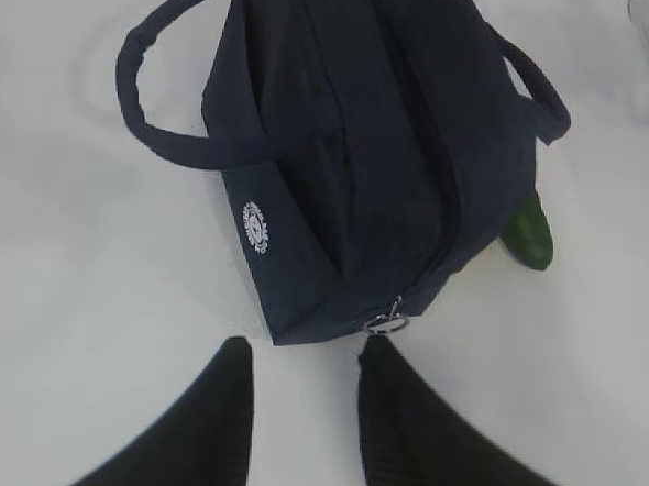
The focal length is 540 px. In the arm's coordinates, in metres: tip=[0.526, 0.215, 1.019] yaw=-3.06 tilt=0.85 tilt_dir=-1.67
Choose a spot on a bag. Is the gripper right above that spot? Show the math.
Bag: at (374, 132)
Spot straight below the gripper: (226, 459)
Error right in the image ≈ 0.044 m
Error up in the image ≈ 0.123 m
Image right, in the arm's axes = (cos(yaw), sin(yaw)) = (cos(-3.06), sin(-3.06)) = (-0.997, -0.082)
Image up, in the arm's axes = (-sin(yaw), cos(yaw)) = (0.082, -0.997)
Move = error right * image right + error up * image up = 0.044 * (-0.997, -0.082) + 0.123 * (0.082, -0.997) = (-0.034, -0.126) m
New position = tip + move = (0.526, 0.215) + (-0.034, -0.126) = (0.492, 0.089) m
Distance to move = sqrt((-0.034)^2 + (-0.126)^2) = 0.131 m
Lined up (within 0.02 m)? 0.131 >= 0.02, so no
